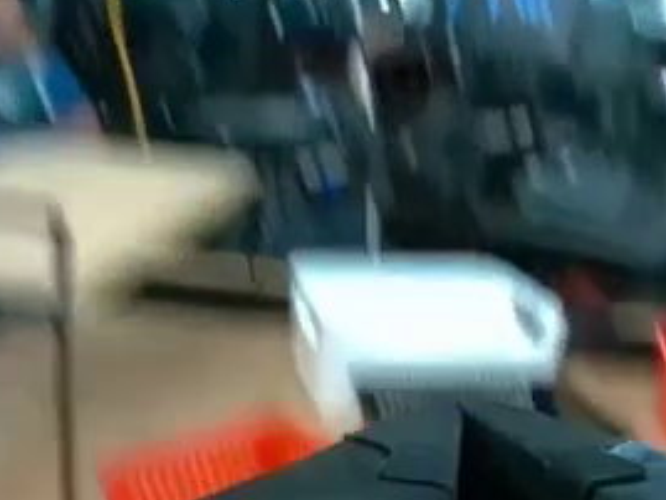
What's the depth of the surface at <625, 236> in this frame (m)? 1.020 metres
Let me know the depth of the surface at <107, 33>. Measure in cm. 273.2 centimetres
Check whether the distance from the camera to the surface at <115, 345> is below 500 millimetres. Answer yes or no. no
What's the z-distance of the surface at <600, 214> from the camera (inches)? 43.0 inches
